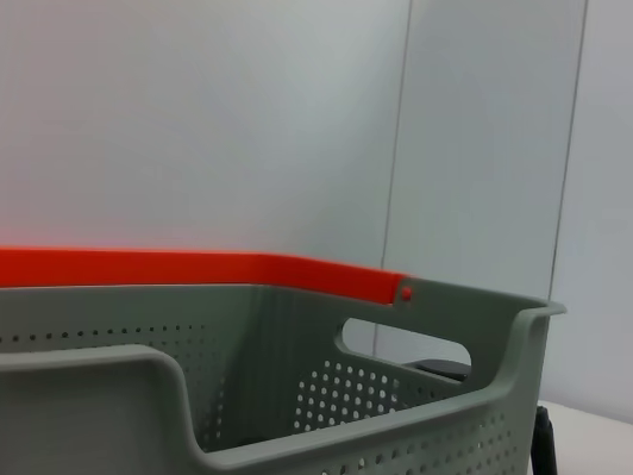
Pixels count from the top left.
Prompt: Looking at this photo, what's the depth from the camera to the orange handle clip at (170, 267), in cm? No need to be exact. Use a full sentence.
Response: From the viewpoint of this photo, the orange handle clip at (170, 267) is 50 centimeters away.

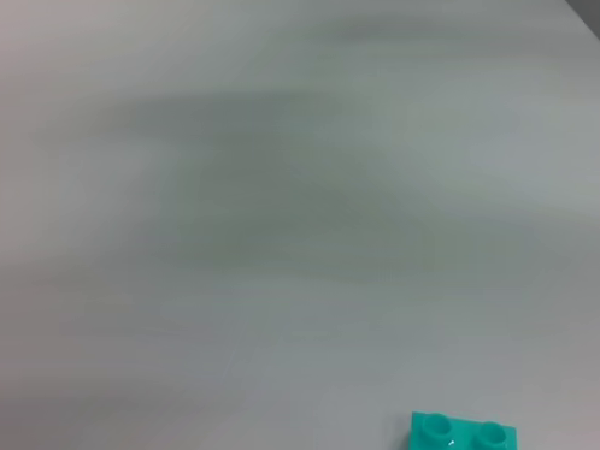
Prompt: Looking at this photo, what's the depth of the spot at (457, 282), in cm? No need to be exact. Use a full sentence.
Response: From the viewpoint of this photo, the spot at (457, 282) is 30 centimeters away.

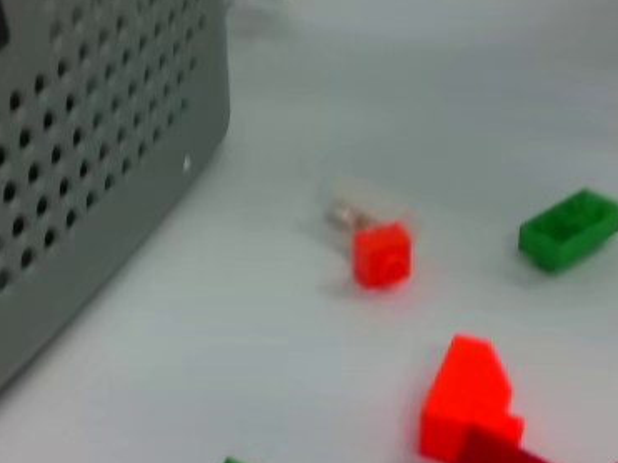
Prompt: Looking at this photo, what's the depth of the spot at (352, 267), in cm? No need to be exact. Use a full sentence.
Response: From the viewpoint of this photo, the spot at (352, 267) is 32 centimeters away.

